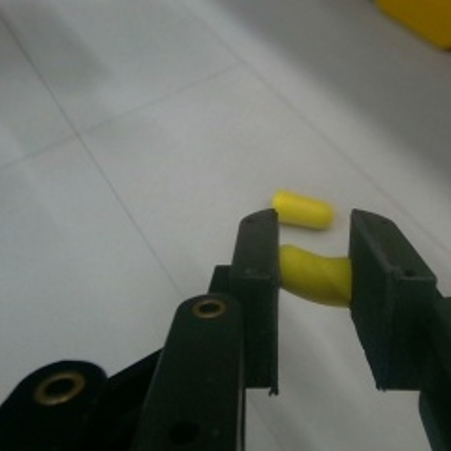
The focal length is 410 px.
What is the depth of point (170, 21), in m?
0.240
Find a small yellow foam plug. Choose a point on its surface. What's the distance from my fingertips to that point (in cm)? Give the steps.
Where the fingertips would meet: at (309, 249), depth ≈ 11.2 cm
Small yellow foam plug: at (303, 211), depth ≈ 15.7 cm
Forward = object depth − fingertip depth = 15.7 − 11.2 = 4.5 cm
Right of the fingertips ≈ 0.1 cm
Down from the fingertips ≈ -1.2 cm
Total distance = √(forward² + right² + down²) = √(4.5² + 0.1² + (-1.2)²) = 4.7 cm
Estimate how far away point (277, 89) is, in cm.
21.0
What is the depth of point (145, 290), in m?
0.150
